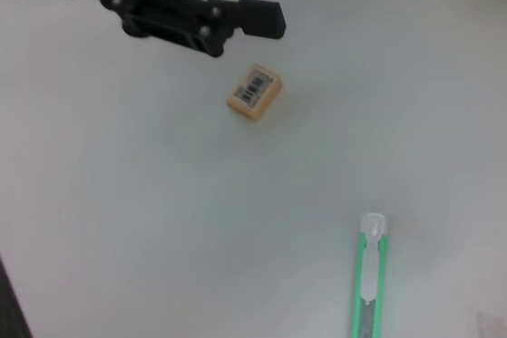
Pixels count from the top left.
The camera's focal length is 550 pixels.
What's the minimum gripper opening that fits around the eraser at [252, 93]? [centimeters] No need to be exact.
approximately 2 centimeters
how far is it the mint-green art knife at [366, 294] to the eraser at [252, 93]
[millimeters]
approximately 139 millimeters
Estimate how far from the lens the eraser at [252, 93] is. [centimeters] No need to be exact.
approximately 34 centimeters
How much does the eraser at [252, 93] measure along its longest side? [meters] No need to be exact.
approximately 0.03 meters
